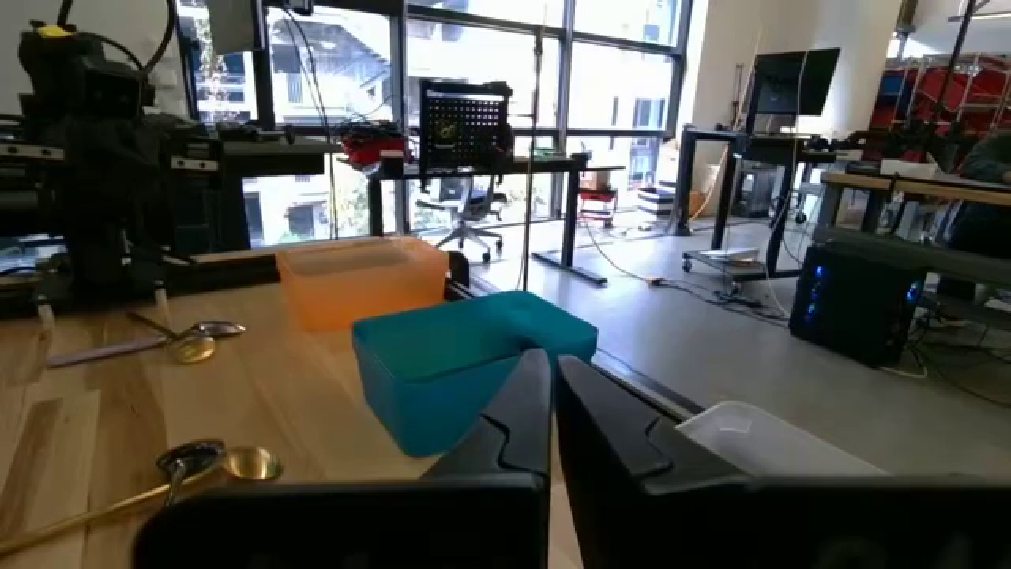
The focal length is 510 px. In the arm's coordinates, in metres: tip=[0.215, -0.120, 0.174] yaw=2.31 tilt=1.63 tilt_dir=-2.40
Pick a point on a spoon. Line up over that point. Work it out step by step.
Spoon: at (247, 463)
Where the gripper would land: below the picture
Offset right in the picture ~ -0.185 m
Offset up in the picture ~ 0.195 m
Picture right, in the arm's axes = (cos(yaw), sin(yaw)) = (cos(2.31), sin(2.31)) = (-0.674, 0.739)
Picture up, in the arm's axes = (-sin(yaw), cos(yaw)) = (-0.739, -0.674)
Move = offset right * picture right + offset up * picture up = -0.185 * (-0.674, 0.739) + 0.195 * (-0.739, -0.674) = (-0.019, -0.268) m
Goal = tip + move = (0.215, -0.120) + (-0.019, -0.268) = (0.196, -0.388) m
Length of the move = sqrt((-0.019)**2 + (-0.268)**2) = 0.269 m
Lined up already (within 0.02 m)? 0.269 >= 0.02, so no
